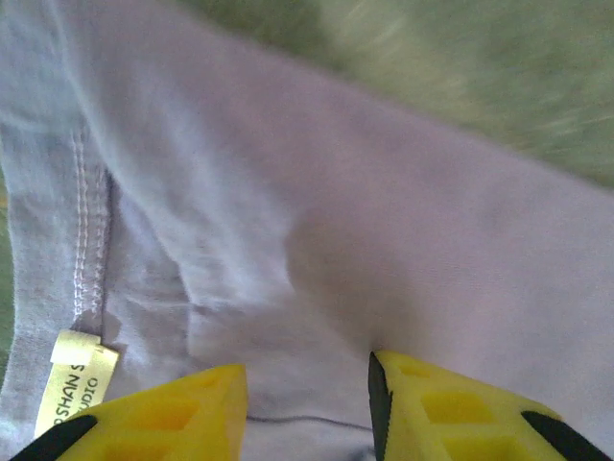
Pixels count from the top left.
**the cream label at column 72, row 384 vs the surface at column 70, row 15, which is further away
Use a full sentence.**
Of the cream label at column 72, row 384 and the surface at column 70, row 15, the more remote from the camera is the cream label at column 72, row 384.

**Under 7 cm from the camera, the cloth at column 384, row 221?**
No.

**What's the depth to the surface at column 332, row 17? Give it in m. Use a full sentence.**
The surface at column 332, row 17 is at a depth of 0.083 m.

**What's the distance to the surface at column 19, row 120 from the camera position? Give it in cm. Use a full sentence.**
The z-distance from the camera to the surface at column 19, row 120 is 8.3 cm.

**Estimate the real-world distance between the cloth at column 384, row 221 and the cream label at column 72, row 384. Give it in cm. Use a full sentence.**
The real-world distance between the cloth at column 384, row 221 and the cream label at column 72, row 384 is approximately 10.4 cm.

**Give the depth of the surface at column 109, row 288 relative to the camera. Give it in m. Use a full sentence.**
The distance from the camera to the surface at column 109, row 288 is 0.105 m.

